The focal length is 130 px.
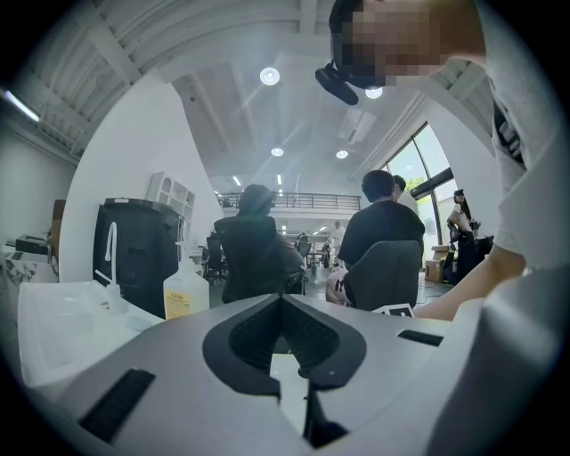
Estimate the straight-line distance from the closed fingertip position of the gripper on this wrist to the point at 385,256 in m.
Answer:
0.637

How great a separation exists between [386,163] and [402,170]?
843 mm

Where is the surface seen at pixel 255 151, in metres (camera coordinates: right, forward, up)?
(-1.195, 5.354, 3.355)

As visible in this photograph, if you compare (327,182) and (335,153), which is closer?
(335,153)

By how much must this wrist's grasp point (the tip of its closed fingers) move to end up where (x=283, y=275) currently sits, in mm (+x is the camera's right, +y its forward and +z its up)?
(-1, 634, -220)

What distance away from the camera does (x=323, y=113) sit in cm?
364.9

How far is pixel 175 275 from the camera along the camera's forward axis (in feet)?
0.794

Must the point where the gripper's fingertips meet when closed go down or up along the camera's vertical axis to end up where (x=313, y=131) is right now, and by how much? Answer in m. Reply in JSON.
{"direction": "up", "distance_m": 3.702}

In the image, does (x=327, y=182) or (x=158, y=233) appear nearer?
(x=158, y=233)

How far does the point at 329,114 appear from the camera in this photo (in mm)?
3638

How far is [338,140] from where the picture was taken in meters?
4.464

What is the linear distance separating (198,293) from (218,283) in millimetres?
3221

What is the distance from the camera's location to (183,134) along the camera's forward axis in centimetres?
197.7

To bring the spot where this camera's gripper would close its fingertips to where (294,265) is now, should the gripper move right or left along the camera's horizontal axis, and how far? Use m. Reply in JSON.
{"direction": "right", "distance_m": 0.063}

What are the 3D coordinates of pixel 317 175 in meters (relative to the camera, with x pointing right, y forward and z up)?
(1.728, 6.247, 2.585)

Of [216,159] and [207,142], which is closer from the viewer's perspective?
[207,142]

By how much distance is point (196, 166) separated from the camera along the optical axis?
264.4cm

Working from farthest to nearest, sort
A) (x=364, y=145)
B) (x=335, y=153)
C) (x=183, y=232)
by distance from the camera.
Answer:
(x=335, y=153)
(x=364, y=145)
(x=183, y=232)

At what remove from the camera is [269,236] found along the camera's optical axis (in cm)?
69.3

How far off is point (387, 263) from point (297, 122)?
538.3 centimetres

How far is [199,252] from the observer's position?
2312mm

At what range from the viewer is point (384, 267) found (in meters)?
0.530

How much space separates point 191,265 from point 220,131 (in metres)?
6.128

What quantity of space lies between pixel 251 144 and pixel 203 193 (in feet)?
11.124

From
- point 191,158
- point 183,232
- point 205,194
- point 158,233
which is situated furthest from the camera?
point 205,194

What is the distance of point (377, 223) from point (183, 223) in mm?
1424

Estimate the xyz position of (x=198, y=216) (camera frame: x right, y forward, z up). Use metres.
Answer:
(-1.944, 2.794, 0.261)
